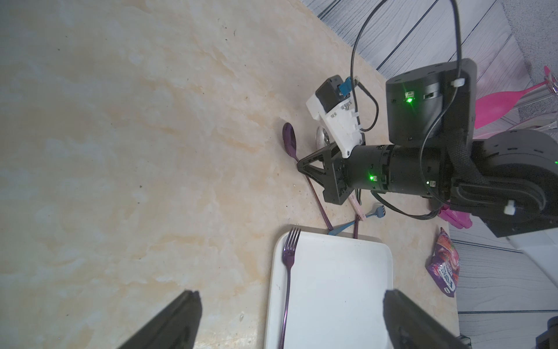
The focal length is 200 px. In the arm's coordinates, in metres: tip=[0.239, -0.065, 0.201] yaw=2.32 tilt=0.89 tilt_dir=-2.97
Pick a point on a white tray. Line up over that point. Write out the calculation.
White tray: at (341, 273)
Going straight down, the gripper lands at: (199, 252)
Gap right in the picture ≈ 0.249 m
Gap up in the picture ≈ -0.047 m
Picture right, in the arm's axes = (cos(yaw), sin(yaw)) = (cos(2.32), sin(2.32)) = (-0.681, 0.732)
Picture up, in the arm's axes = (-sin(yaw), cos(yaw)) = (-0.732, -0.681)
Move = gap right × picture right + gap up × picture up = 0.249 × (-0.681, 0.732) + (-0.047) × (-0.732, -0.681) = (-0.135, 0.214) m
Goal = tip + move = (0.239, -0.065) + (-0.135, 0.214) = (0.104, 0.149) m
Distance to move = √((-0.135)² + 0.214²) = 0.253 m
Lined up before the move (within 0.02 m)? 0.253 ≥ 0.02, so no
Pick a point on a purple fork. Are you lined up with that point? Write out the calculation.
Purple fork: at (293, 235)
Going straight down, the gripper lands at: (199, 252)
Gap right in the picture ≈ 0.135 m
Gap up in the picture ≈ 0.018 m
Picture right, in the arm's axes = (cos(yaw), sin(yaw)) = (cos(2.32), sin(2.32)) = (-0.681, 0.732)
Picture up, in the arm's axes = (-sin(yaw), cos(yaw)) = (-0.732, -0.681)
Move = gap right × picture right + gap up × picture up = 0.135 × (-0.681, 0.732) + 0.018 × (-0.732, -0.681) = (-0.105, 0.087) m
Goal = tip + move = (0.239, -0.065) + (-0.105, 0.087) = (0.134, 0.022) m
Distance to move = √((-0.105)² + 0.087²) = 0.136 m
Lined up (within 0.02 m)? 0.136 ≥ 0.02, so no
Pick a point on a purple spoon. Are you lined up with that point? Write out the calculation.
Purple spoon: at (289, 140)
Going straight down, the gripper lands at: (199, 252)
Gap right in the picture ≈ 0.127 m
Gap up in the picture ≈ 0.167 m
Picture right, in the arm's axes = (cos(yaw), sin(yaw)) = (cos(2.32), sin(2.32)) = (-0.681, 0.732)
Picture up, in the arm's axes = (-sin(yaw), cos(yaw)) = (-0.732, -0.681)
Move = gap right × picture right + gap up × picture up = 0.127 × (-0.681, 0.732) + 0.167 × (-0.732, -0.681) = (-0.209, -0.021) m
Goal = tip + move = (0.239, -0.065) + (-0.209, -0.021) = (0.030, -0.086) m
Distance to move = √((-0.209)² + (-0.021)²) = 0.210 m
Lined up (within 0.02 m)? 0.210 ≥ 0.02, so no
